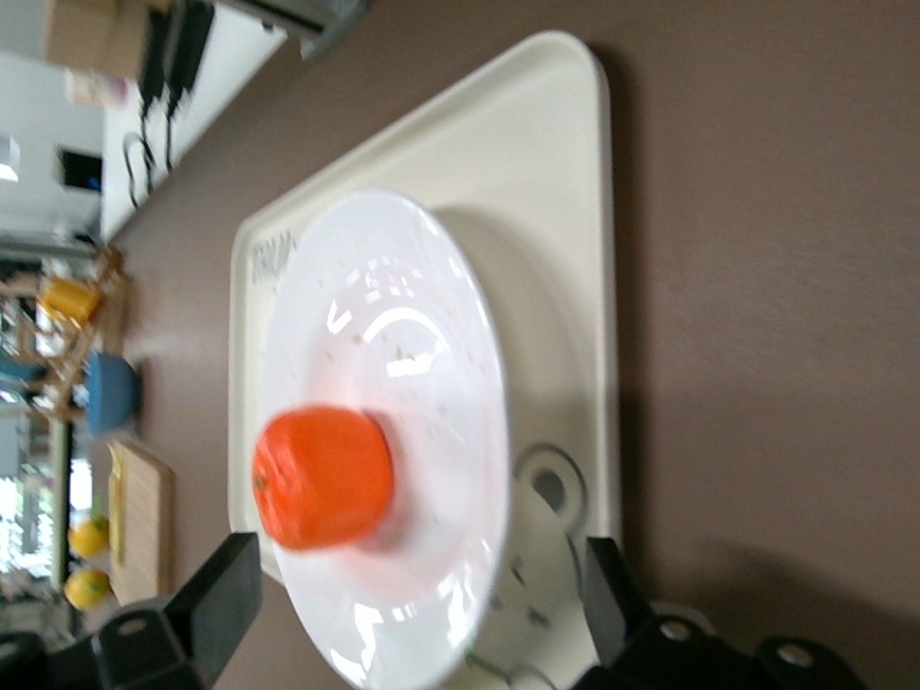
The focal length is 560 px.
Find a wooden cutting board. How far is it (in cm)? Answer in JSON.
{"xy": [141, 480], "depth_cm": 73.6}
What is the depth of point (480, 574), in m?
0.213
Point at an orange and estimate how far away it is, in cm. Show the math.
Position in the image: (321, 463)
Endpoints: (253, 489), (390, 462)
Size in the image = sqrt((390 - 253)^2 + (489 - 462)^2) = 140 px
True size ≈ 6.5 cm
Distance from the camera = focal length * true size / size in the image = 560 * 6.5 / 140 = 26.0 cm
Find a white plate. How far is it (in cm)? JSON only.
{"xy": [381, 331], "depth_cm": 27.8}
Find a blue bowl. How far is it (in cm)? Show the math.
Position in the image: (112, 384)
Endpoints: (112, 355), (112, 430)
Size in the image = 430 - 355 = 75 px
True size ≈ 11.4 cm
Distance from the camera = focal length * true size / size in the image = 560 * 11.4 / 75 = 85.1 cm
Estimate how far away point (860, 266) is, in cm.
13.8
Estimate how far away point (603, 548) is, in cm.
13.8
